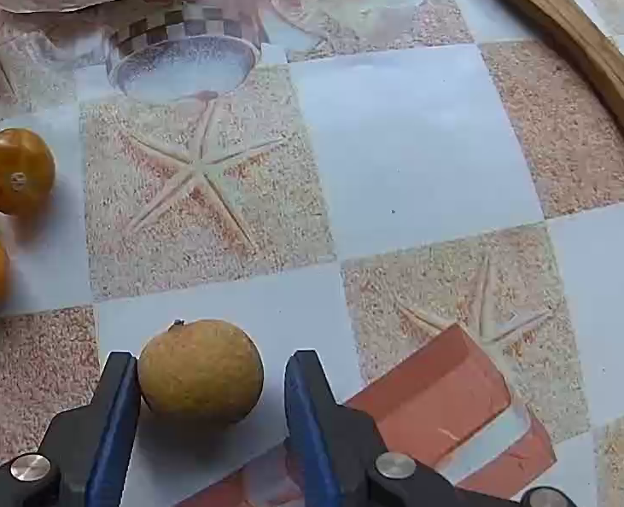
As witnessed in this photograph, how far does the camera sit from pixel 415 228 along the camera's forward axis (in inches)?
5.66

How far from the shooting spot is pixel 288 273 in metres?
0.137

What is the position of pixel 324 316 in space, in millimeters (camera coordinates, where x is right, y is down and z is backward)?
(3, 16, -135)

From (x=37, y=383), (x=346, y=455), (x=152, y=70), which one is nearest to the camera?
(x=346, y=455)

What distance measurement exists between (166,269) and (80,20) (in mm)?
95

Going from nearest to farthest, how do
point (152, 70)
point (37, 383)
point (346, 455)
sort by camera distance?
point (346, 455) → point (37, 383) → point (152, 70)

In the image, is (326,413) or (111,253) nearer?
(326,413)

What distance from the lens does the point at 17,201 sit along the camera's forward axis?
125 millimetres

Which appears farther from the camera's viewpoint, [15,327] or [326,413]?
[15,327]

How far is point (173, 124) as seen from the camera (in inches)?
5.73

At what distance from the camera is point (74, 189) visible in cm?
13.7

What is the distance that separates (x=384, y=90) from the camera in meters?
0.155

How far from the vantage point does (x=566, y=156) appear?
155 mm

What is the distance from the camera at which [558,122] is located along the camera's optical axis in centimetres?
15.8

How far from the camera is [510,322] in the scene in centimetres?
13.9

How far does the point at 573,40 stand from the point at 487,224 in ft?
0.253

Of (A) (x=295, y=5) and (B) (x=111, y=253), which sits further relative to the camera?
(A) (x=295, y=5)

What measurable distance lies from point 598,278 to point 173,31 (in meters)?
0.155

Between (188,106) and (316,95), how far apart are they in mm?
38

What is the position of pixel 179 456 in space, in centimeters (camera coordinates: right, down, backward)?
(-3.2, 5.1, -12.2)

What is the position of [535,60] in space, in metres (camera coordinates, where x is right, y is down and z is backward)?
(0.081, -0.066, -0.164)

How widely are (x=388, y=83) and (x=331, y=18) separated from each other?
0.030 m

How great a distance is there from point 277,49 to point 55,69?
7.3 centimetres
